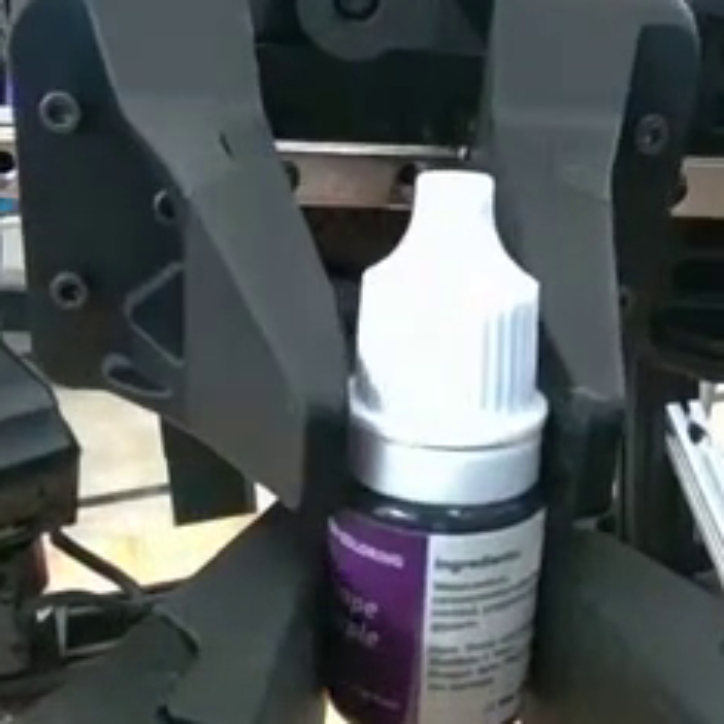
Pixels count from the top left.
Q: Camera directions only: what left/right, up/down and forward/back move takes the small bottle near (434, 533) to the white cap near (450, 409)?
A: Right: 0.1 cm / up: 1.0 cm / back: 0.2 cm.
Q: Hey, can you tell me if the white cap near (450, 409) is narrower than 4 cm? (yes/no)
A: Yes.
